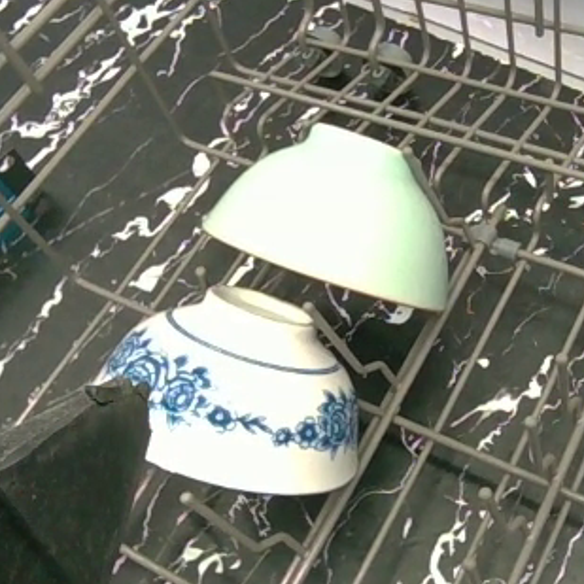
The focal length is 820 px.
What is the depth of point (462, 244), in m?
0.479
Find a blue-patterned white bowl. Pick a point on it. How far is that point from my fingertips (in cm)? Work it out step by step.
Where the fingertips would meet: at (370, 398), depth ≈ 14.9 cm
Blue-patterned white bowl: at (254, 395), depth ≈ 30.6 cm
Ahead = object depth - fingertip depth = 30.6 - 14.9 = 15.7 cm
Right of the fingertips ≈ -5.2 cm
Down from the fingertips ≈ 1.8 cm
Straight-line distance = √(ahead² + right² + down²) = √(15.7² + (-5.2)² + 1.8²) = 16.6 cm
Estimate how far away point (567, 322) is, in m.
0.442
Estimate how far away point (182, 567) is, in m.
0.402
